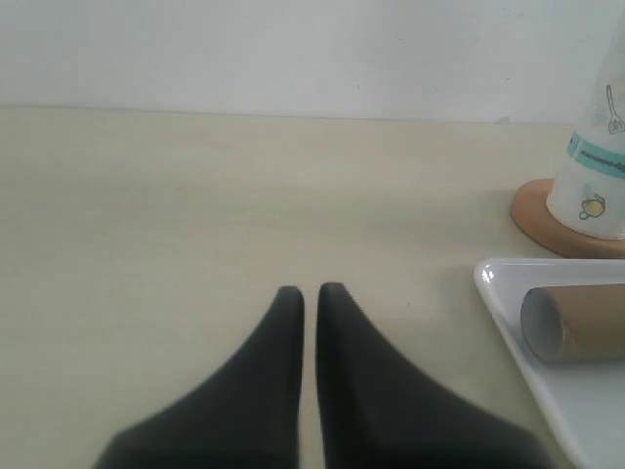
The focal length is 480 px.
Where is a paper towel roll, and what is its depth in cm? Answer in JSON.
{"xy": [596, 166], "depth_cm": 40.6}
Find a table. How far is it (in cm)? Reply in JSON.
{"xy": [196, 195], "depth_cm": 48.5}
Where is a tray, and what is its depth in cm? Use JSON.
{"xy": [492, 283], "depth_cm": 39.6}
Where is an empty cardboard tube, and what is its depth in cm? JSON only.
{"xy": [586, 320], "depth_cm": 29.8}
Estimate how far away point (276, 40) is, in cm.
61.5
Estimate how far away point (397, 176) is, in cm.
54.5
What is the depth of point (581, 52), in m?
0.64
